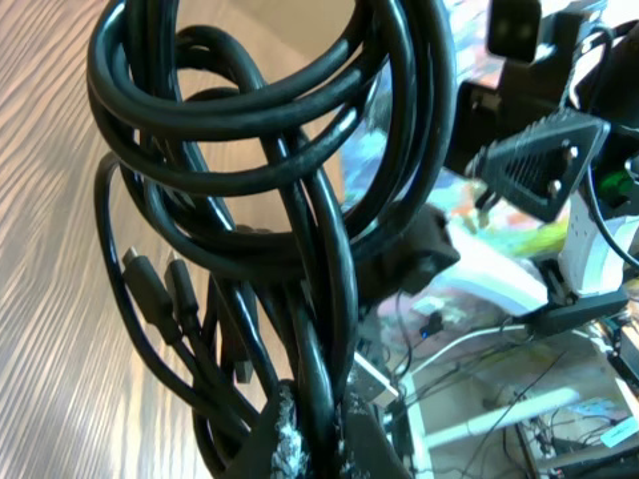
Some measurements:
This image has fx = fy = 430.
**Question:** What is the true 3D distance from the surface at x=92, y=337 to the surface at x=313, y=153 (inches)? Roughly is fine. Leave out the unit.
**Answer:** 12

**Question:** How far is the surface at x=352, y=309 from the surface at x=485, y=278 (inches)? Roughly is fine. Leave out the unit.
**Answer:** 17

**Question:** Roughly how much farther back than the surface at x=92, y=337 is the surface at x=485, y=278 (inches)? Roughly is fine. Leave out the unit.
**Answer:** 6

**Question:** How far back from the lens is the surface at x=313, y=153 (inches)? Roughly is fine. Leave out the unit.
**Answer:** 3

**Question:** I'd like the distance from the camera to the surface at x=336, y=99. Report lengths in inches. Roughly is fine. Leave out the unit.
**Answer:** 3

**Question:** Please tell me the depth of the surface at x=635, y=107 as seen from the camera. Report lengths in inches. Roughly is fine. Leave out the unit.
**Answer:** 12

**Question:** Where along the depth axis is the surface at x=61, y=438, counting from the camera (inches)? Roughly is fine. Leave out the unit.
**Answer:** 11

